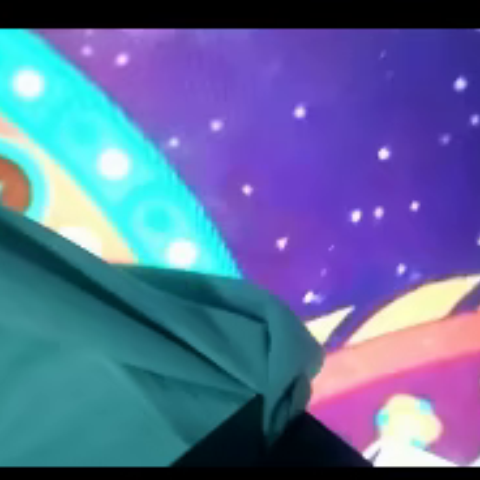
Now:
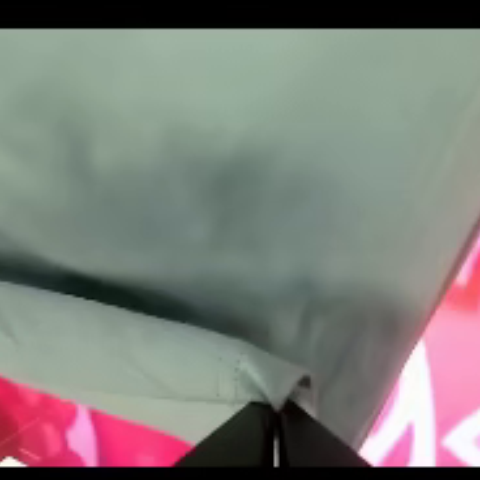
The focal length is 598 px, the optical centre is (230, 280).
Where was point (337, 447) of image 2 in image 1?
on the gripper
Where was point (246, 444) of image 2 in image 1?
on the gripper
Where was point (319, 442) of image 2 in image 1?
on the gripper
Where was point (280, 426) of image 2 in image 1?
on the gripper
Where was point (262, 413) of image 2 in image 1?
on the gripper
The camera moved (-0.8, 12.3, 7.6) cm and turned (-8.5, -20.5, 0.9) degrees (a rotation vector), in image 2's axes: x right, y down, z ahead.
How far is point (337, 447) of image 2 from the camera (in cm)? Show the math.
Match in image 1: it moves with the camera, so can't triangulate
Estimated depth ≈ 12.0 cm
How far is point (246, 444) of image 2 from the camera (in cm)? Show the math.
Match in image 1: it moves with the camera, so can't triangulate
Estimated depth ≈ 12.0 cm
